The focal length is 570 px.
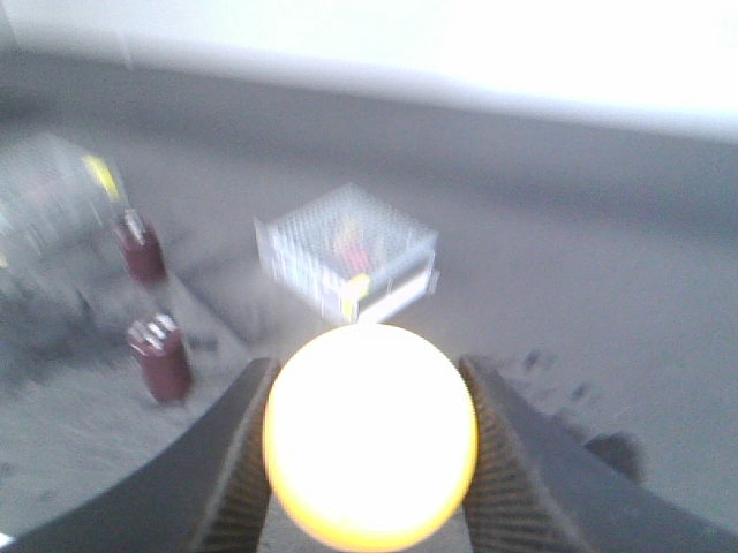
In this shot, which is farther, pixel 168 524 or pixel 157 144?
pixel 157 144

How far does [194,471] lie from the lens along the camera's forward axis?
0.076m

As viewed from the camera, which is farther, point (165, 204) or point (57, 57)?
point (57, 57)

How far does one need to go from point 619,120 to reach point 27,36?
1015mm

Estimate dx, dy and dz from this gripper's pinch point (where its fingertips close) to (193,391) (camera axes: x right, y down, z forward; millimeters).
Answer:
(-128, 67, 298)

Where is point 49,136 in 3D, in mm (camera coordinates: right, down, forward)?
(-442, -170, 798)

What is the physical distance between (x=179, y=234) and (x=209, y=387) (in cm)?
22.7

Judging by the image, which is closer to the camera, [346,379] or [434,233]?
[346,379]

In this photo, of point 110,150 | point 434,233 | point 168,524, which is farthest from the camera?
point 110,150

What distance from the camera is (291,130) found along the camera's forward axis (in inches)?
32.95

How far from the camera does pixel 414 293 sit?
0.500 metres

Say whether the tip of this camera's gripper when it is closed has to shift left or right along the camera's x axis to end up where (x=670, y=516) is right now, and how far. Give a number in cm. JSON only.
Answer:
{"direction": "right", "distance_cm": 3.5}

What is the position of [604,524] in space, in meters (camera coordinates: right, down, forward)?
(0.026, 0.030, 0.064)

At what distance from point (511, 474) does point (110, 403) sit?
0.390m

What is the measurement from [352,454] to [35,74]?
3.770 feet

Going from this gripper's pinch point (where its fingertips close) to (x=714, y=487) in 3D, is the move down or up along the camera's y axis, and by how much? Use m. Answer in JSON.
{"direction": "down", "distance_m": 0.116}

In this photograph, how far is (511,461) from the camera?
0.273 ft

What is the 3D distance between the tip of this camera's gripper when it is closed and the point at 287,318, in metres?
0.376

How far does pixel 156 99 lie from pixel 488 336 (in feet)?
2.334

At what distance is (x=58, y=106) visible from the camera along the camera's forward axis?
0.894 metres

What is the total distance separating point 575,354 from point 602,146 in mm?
456

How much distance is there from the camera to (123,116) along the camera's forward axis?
86.5 centimetres

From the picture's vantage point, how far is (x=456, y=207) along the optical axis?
66.2 cm

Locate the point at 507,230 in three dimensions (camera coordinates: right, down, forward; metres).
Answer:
(0.152, -0.030, 0.624)

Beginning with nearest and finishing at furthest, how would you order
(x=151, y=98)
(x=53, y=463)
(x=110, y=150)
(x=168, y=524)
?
1. (x=168, y=524)
2. (x=53, y=463)
3. (x=110, y=150)
4. (x=151, y=98)

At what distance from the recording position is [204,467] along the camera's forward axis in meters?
0.077

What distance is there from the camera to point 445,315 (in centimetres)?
50.0
